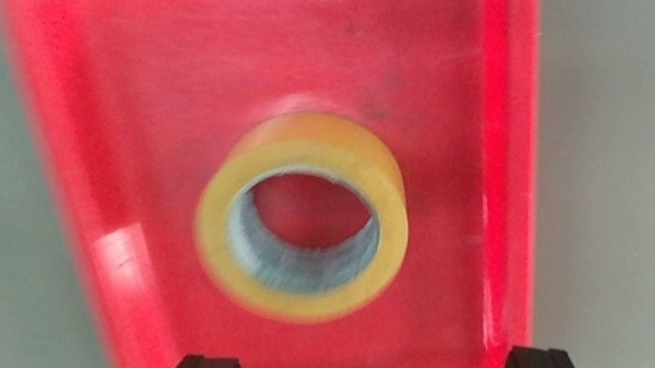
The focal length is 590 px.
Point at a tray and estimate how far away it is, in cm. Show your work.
Pixel: (500, 113)
Edge pixels: (57, 191), (535, 160)
Span in pixels = sqrt((535 - 57)^2 + (191 - 160)^2) = 479 px
Real span ≈ 26.8 cm
Depth = focal length * real span / span in pixels = 590 * 26.8 / 479 = 33.0 cm
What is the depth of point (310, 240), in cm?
37.6
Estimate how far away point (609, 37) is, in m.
0.333
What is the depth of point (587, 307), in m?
0.406
